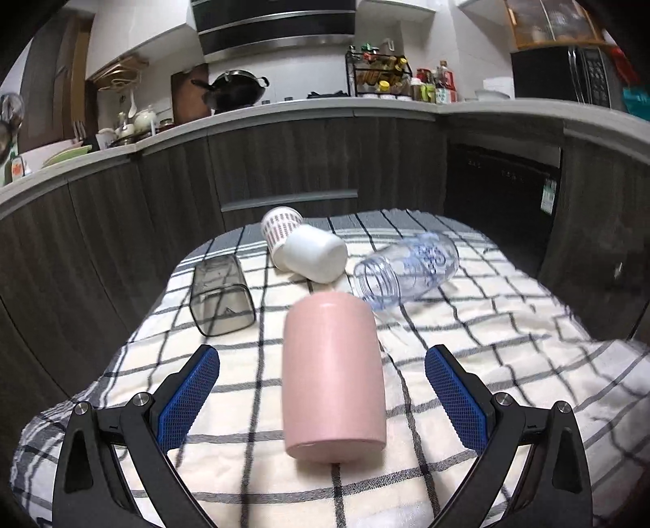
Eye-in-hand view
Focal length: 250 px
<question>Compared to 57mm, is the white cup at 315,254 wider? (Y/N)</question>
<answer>Y</answer>
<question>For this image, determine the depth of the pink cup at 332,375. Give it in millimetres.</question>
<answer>129mm</answer>
